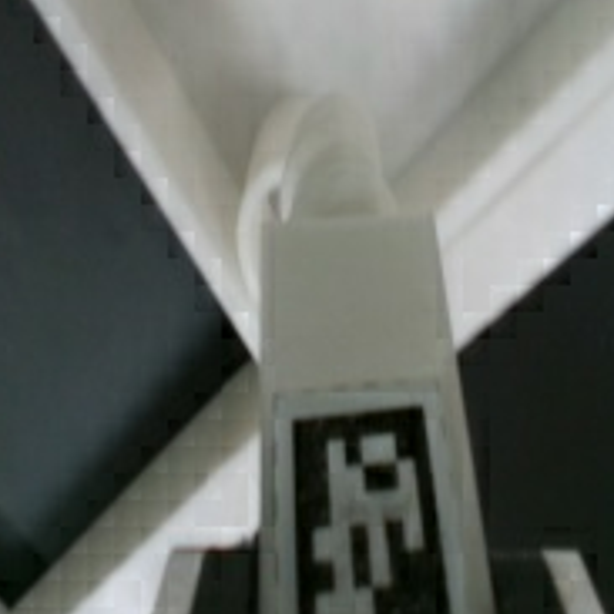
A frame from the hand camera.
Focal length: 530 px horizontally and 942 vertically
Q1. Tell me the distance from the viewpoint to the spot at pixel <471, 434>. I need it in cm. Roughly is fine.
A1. Roughly 22 centimetres.

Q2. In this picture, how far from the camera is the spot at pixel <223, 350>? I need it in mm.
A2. Roughly 210 millimetres.

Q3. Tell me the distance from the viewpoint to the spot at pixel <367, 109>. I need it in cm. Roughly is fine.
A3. Roughly 17 centimetres.

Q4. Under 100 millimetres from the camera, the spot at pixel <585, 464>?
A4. No.

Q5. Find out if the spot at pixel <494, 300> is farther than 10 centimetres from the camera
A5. Yes.

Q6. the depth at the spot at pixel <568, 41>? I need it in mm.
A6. Roughly 142 millimetres.

